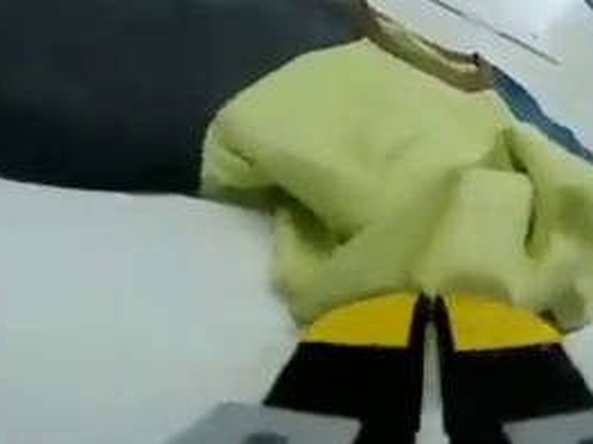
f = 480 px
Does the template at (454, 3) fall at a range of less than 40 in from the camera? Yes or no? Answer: yes
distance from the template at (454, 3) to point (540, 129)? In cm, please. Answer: 18.3 cm
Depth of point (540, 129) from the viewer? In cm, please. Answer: 35.0 cm
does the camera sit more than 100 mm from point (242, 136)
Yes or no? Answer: yes
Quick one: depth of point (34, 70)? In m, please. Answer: 0.172 m
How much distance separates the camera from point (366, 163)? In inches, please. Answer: 8.6 in
